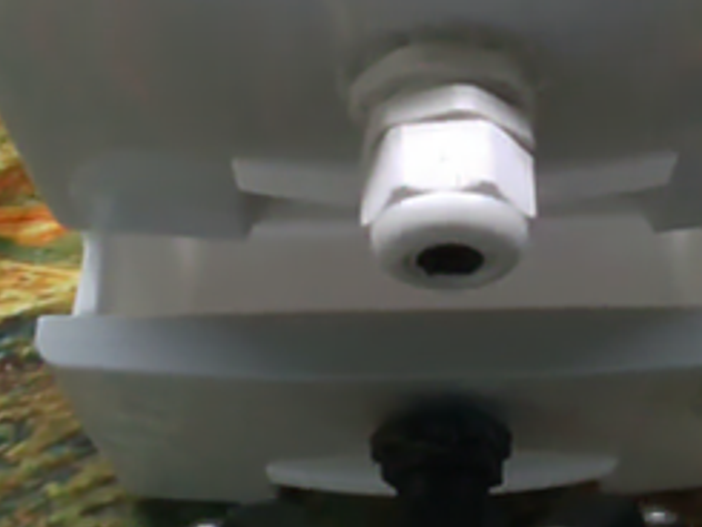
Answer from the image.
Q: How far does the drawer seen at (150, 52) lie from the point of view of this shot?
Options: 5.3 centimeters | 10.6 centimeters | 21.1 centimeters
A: 21.1 centimeters
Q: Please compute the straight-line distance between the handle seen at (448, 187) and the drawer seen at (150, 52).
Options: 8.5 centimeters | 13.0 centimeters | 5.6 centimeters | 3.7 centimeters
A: 5.6 centimeters
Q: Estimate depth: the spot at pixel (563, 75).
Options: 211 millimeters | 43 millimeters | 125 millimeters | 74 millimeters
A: 211 millimeters
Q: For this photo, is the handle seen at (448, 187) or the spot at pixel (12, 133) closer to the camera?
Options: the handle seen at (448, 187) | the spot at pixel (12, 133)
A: the handle seen at (448, 187)
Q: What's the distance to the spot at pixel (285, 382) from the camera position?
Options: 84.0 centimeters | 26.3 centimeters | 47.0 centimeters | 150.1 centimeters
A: 26.3 centimeters
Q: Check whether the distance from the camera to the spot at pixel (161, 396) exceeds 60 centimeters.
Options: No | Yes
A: No
